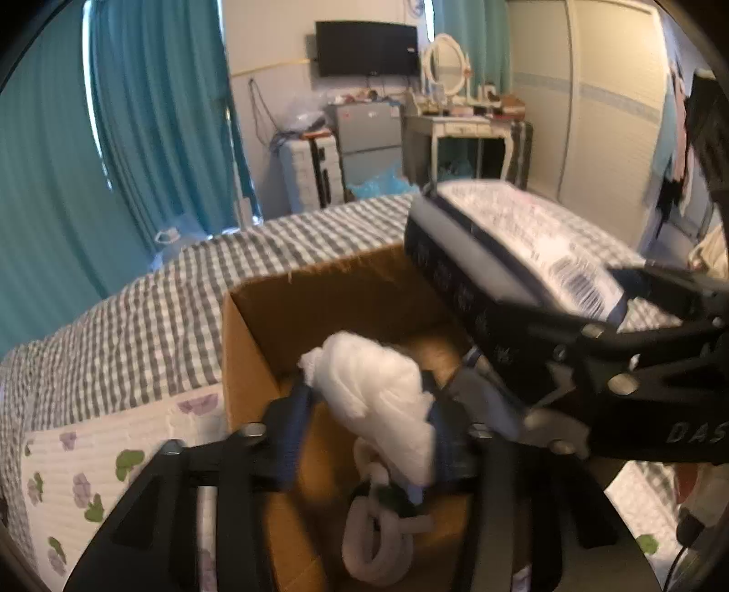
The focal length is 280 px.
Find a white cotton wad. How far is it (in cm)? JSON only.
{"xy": [370, 385], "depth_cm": 8.9}
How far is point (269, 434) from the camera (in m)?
0.07
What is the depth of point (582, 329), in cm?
6.9
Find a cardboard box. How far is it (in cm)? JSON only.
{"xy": [373, 294], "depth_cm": 19.4}
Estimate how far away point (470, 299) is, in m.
0.12
